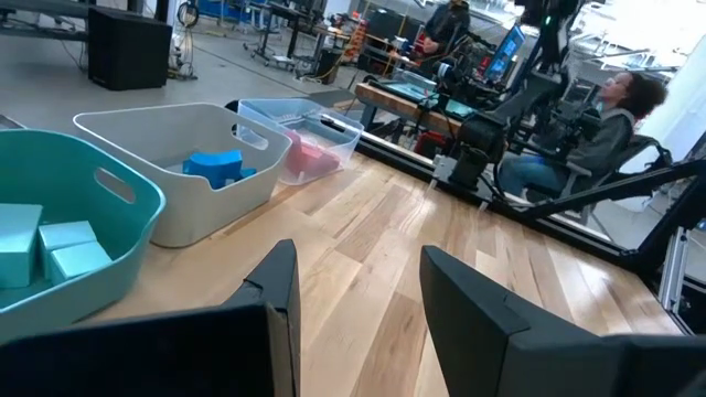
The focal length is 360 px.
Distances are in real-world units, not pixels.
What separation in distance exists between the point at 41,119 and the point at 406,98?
6.789 feet

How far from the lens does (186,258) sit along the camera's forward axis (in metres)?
0.319

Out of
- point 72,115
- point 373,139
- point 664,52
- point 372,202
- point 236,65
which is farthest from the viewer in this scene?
point 236,65

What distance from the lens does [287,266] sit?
0.081 meters

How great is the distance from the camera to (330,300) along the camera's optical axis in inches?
13.10

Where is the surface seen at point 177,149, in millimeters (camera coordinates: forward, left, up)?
(445, 223, 65)

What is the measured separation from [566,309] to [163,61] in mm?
3516

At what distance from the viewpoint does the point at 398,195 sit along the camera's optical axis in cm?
61.6

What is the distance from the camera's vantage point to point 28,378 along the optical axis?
1.47 inches

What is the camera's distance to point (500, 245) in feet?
1.875

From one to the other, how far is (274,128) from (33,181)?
0.837 ft

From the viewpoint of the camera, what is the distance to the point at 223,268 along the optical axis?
0.322 metres

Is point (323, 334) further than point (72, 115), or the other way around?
point (72, 115)

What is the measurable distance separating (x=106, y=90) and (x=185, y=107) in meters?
2.931

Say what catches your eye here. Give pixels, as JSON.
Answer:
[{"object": "clear bin", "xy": [303, 138]}, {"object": "seated person", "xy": [607, 121]}]

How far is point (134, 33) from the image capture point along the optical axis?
2.696 metres

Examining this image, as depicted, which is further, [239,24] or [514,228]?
[239,24]

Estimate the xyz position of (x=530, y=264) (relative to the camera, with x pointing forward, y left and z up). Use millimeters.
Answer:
(548, -269, -96)
